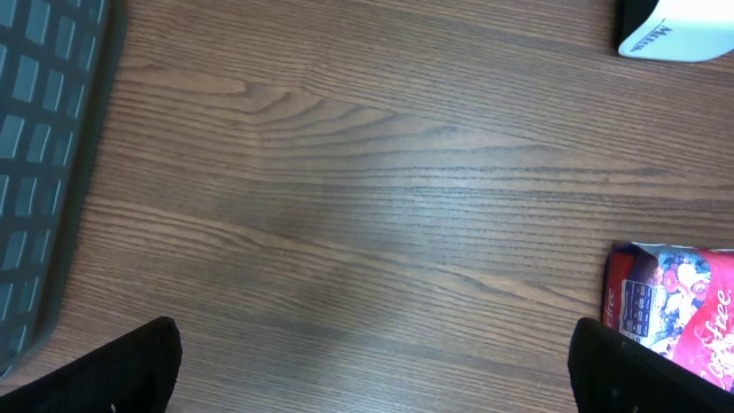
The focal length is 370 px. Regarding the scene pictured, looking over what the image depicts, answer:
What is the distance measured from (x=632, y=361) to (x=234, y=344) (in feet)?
1.016

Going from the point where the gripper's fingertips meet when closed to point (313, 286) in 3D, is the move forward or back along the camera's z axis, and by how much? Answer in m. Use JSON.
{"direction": "forward", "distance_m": 0.224}

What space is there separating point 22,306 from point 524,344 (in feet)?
1.275

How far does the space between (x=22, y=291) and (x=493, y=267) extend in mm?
356

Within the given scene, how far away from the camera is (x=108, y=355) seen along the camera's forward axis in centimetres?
7.4

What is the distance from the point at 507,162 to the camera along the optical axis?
0.322 m

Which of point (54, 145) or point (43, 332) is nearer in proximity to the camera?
point (54, 145)

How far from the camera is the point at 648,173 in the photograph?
323 mm

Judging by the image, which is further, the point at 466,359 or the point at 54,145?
the point at 466,359

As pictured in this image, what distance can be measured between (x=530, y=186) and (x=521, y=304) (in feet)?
0.336

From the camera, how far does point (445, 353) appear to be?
31.9 centimetres

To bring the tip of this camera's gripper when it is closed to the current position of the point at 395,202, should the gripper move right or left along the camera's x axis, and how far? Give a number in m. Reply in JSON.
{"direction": "right", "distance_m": 0.024}

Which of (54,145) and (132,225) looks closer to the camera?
(54,145)

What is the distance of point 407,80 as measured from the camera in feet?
1.059

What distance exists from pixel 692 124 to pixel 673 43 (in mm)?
76

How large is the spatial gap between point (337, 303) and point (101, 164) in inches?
9.32

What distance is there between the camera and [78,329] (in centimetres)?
31.7

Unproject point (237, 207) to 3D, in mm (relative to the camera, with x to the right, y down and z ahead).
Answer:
(-112, -1, 320)

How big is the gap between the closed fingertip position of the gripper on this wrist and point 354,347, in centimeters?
23.9

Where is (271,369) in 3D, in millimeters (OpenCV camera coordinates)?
(-83, 139, 318)

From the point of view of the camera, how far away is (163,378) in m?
0.089

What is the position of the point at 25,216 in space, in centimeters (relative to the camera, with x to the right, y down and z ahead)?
(-22.8, 0.6, 24.6)

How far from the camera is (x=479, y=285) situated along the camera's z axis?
0.320 metres

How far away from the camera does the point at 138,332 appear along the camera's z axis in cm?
8.3

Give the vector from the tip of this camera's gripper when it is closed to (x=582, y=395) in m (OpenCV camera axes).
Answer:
(0.049, 0.009, -0.012)
